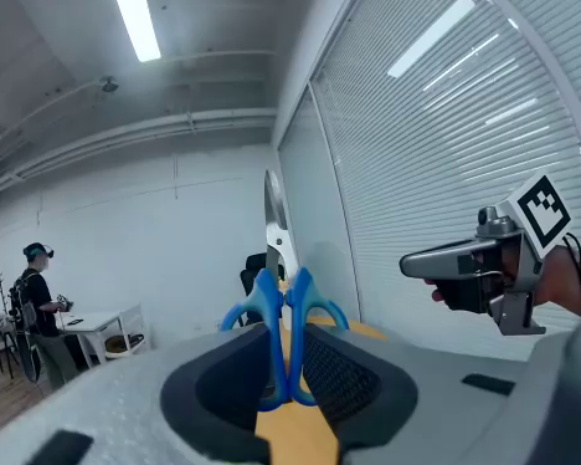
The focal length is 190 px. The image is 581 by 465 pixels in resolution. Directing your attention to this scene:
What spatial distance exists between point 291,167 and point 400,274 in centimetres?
155.8

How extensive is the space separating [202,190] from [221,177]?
307 millimetres

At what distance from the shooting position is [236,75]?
1.91 meters

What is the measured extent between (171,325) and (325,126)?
8.994ft

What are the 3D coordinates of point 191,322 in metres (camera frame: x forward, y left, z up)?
(2.086, 1.258, -1.157)

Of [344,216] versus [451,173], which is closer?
[451,173]

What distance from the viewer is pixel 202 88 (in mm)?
2144

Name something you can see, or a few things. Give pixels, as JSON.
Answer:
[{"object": "scissors", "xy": [284, 315]}]

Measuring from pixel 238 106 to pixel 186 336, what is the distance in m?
3.23

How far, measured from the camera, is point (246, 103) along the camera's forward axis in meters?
2.36

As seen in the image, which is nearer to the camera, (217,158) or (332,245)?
(332,245)

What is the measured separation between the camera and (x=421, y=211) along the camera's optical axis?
2.281 ft

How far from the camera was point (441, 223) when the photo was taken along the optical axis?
2.030 feet

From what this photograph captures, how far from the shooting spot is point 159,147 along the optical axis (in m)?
2.14

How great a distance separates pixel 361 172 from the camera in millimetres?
991

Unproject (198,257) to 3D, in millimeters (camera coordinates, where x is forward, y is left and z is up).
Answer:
(2182, 1156, -319)

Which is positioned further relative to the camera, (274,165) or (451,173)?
(274,165)

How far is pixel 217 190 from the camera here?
232.2cm
